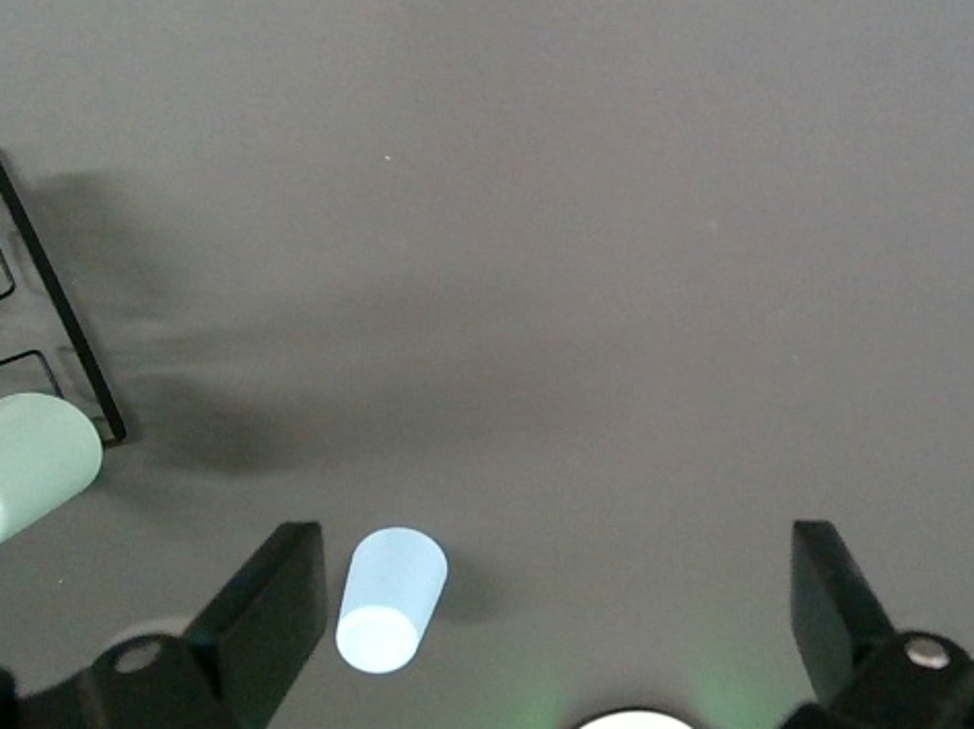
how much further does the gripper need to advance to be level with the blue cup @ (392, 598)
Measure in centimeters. 37.2
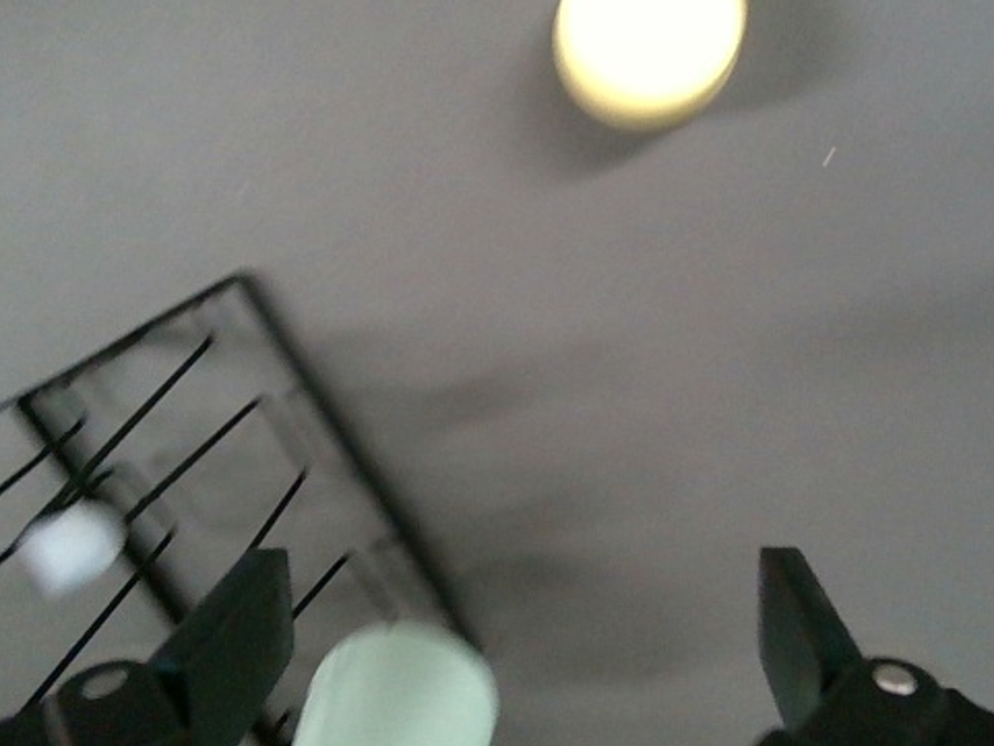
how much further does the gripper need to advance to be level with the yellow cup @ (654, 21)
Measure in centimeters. 9.9
